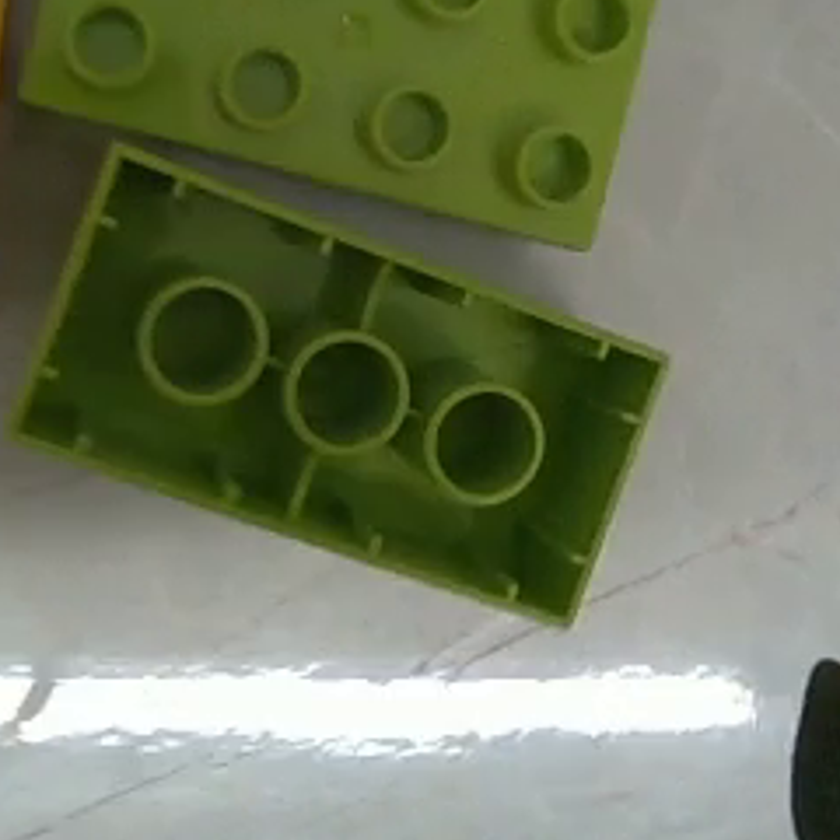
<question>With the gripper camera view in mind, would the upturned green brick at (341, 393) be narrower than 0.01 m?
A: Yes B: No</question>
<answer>B</answer>
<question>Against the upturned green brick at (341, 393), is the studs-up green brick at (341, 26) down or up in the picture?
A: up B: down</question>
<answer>A</answer>
